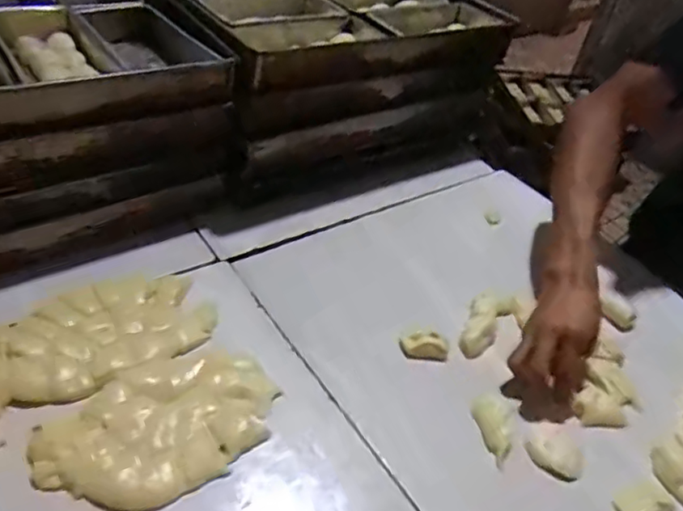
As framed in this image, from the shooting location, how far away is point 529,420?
2.060ft

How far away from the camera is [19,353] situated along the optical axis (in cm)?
55.3

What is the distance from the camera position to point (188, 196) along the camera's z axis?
0.77m

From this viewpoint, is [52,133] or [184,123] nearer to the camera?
[52,133]

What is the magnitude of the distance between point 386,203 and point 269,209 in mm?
173

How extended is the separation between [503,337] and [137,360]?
1.316 ft

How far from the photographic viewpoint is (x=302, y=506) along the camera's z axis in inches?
20.81

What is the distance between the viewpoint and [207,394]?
582 mm

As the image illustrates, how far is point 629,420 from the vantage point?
0.65 metres

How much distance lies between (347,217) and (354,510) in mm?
429

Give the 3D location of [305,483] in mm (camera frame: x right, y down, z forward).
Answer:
(-33, 202, 536)

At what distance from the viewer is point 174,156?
2.370ft

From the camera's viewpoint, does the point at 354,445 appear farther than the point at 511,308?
No

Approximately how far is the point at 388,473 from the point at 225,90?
17.47 inches

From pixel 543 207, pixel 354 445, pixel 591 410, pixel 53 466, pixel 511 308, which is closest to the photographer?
pixel 53 466

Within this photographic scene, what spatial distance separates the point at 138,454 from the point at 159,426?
0.03 m

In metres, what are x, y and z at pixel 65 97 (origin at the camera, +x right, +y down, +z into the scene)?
(-0.284, -0.163, 0.590)

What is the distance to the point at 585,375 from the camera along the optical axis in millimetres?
668

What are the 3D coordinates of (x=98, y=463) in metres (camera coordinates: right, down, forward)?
(-0.208, 0.178, 0.499)

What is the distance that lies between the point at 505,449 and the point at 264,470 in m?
0.23

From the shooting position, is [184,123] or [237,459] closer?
[237,459]

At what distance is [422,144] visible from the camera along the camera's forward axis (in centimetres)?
94.5

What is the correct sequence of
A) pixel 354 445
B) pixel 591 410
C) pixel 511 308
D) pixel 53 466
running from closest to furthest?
pixel 53 466 < pixel 354 445 < pixel 591 410 < pixel 511 308
